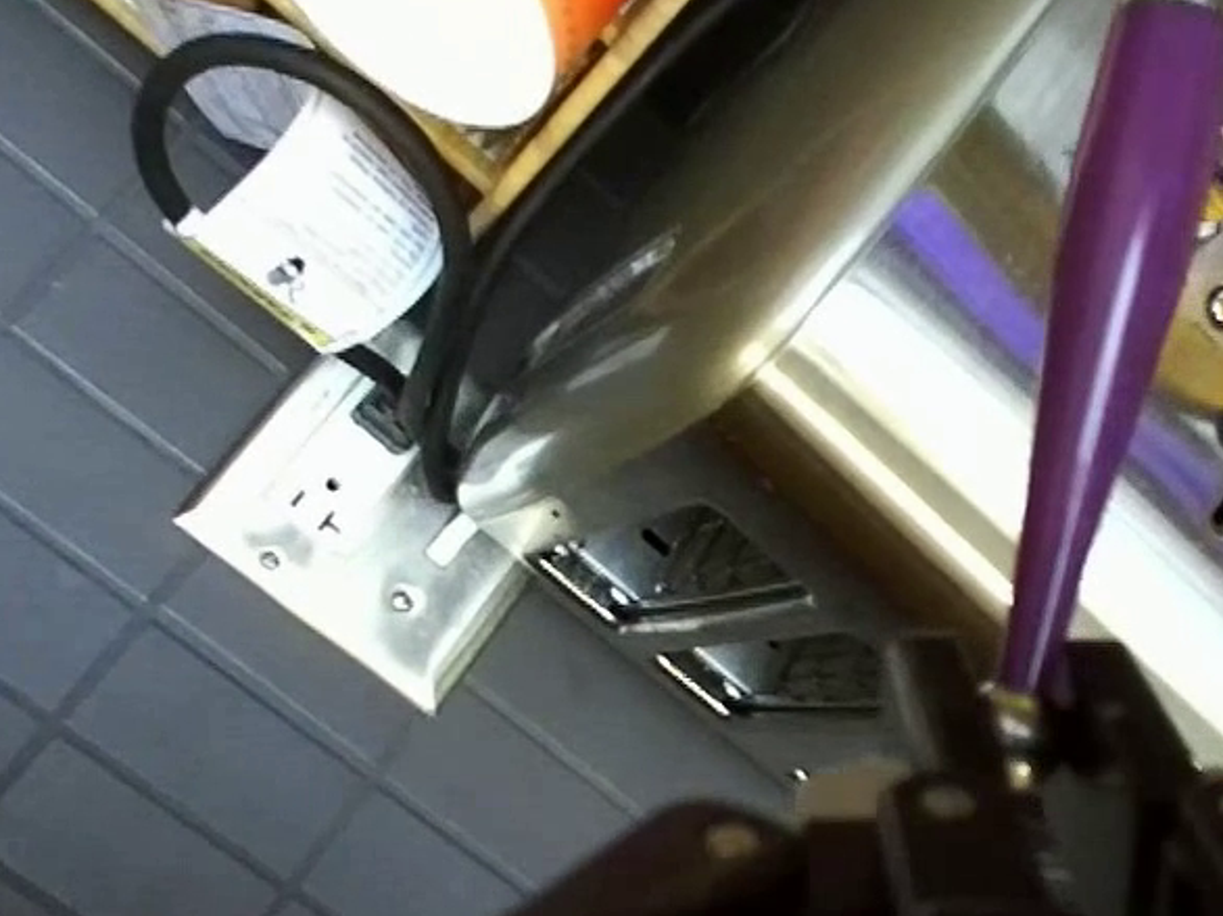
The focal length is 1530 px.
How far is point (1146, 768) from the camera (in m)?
0.144
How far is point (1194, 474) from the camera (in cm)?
36.6
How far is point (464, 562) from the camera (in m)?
0.579
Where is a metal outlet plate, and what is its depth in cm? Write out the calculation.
Position in the image: (357, 539)
Edge pixels: (249, 435), (494, 627)
Size in pixels = sqrt((494 - 249)**2 + (627 - 435)**2) = 311 px
True size ~ 11.3 cm
Depth = focal length * true size / size in pixels = 1530 * 11.3 / 311 = 55.6 cm
